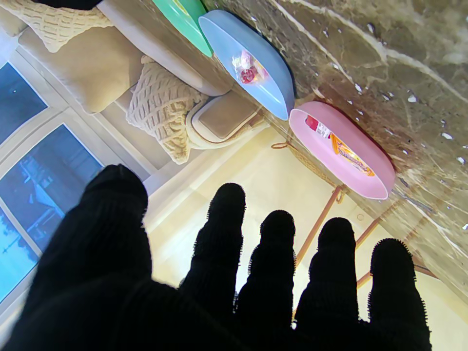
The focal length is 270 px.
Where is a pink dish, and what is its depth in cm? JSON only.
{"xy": [372, 186], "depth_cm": 30.1}
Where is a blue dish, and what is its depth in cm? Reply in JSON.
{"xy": [231, 37], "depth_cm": 24.8}
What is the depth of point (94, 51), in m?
0.679
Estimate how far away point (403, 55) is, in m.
0.135
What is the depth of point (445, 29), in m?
0.108
